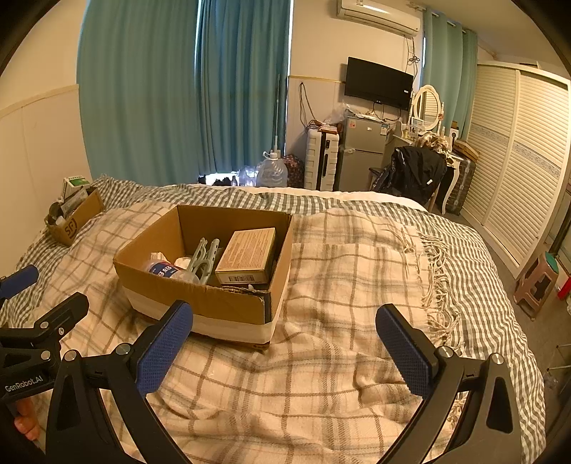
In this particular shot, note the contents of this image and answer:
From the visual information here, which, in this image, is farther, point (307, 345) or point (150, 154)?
point (150, 154)

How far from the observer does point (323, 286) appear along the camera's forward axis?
0.341m

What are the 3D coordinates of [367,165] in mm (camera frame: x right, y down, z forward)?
(765, -697, 1880)

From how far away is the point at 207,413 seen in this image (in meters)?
0.167

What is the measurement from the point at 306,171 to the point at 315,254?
5.589ft

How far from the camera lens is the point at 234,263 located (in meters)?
0.303

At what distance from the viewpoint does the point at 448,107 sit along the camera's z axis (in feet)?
5.399

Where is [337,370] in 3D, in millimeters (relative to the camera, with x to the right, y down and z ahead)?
(65, 163, 234)

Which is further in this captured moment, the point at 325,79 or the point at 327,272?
the point at 325,79

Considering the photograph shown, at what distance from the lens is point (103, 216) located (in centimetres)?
46.6

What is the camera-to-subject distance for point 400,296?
324 millimetres

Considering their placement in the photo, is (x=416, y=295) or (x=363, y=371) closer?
(x=363, y=371)

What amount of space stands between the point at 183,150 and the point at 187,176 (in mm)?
259

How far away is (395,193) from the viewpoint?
1.312 metres

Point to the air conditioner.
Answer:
[378, 14]

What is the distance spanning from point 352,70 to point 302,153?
106.7 centimetres

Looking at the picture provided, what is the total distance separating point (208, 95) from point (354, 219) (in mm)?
2260

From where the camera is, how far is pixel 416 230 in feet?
1.503
